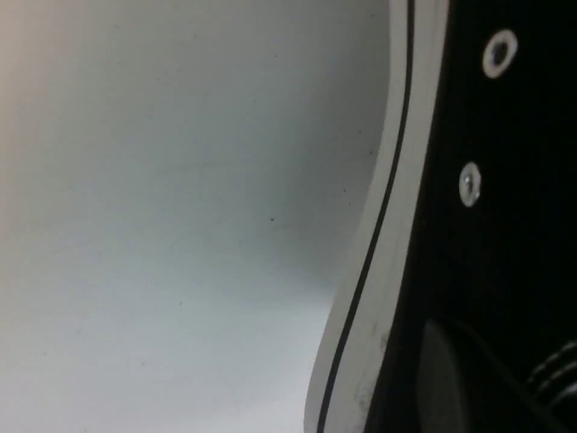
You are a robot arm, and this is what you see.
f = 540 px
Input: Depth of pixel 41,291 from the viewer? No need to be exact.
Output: approximately 22 centimeters
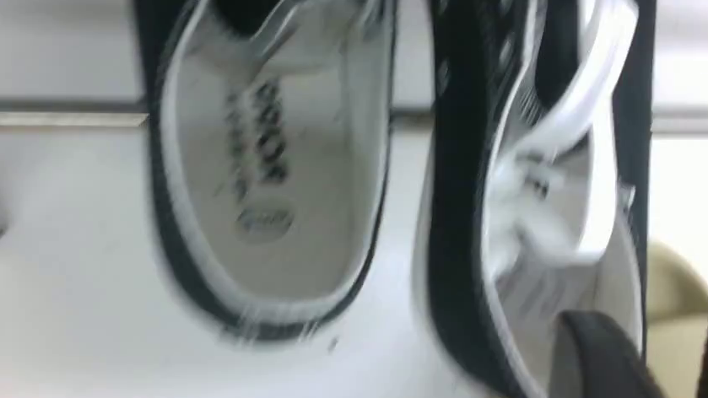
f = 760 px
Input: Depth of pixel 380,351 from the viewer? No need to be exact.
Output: approximately 34 centimeters
